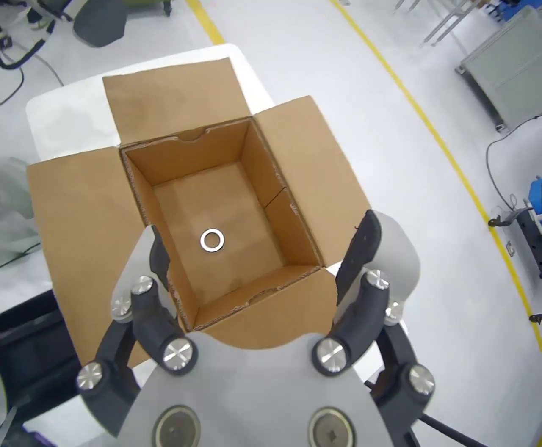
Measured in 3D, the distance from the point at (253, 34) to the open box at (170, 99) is 1608 mm.
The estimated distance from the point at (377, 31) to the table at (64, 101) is 2640 mm.
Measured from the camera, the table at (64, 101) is 454 mm away.
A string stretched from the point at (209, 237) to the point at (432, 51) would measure 3215 mm.
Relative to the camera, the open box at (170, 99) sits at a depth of 336 mm.
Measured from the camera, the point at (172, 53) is 1257 mm away.
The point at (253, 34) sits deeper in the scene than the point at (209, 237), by 987 mm.
